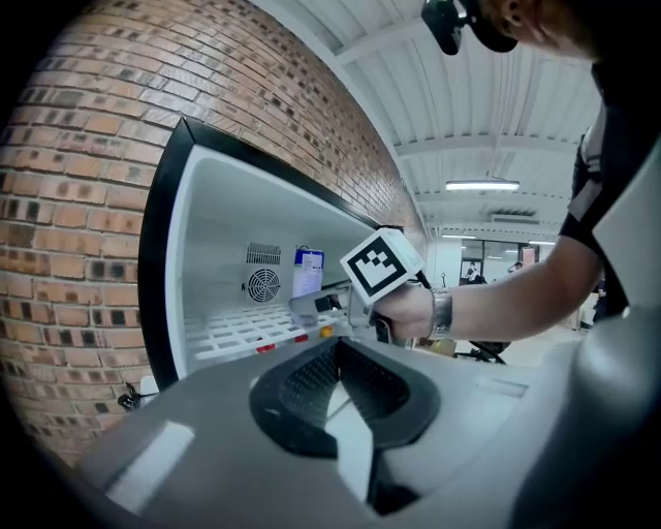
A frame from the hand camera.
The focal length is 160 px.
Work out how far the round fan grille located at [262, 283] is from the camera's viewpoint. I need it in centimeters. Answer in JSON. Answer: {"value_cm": 34.6}
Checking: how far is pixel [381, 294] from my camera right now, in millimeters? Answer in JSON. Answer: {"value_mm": 159}
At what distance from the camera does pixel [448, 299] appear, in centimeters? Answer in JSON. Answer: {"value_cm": 17.1}
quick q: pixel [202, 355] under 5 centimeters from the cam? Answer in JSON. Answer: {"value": false}
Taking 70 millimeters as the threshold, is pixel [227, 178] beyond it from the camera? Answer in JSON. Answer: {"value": true}
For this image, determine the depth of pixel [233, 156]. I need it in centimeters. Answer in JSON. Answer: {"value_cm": 11.0}
